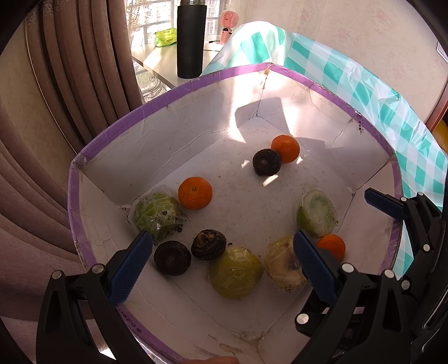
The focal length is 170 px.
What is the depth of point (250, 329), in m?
0.143
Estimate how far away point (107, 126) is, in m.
0.566
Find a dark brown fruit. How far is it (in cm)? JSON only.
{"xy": [171, 256], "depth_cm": 16.1}
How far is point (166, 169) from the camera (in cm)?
23.2
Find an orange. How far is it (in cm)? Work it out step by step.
Pixel: (195, 192)
Edge pixels: (178, 193), (212, 193)
Size in pixels = 212 - 178 = 34 px
Real size ≈ 4.0 cm
Distance = focal length * real size / size in pixels = 170 * 4.0 / 34 = 20.0 cm
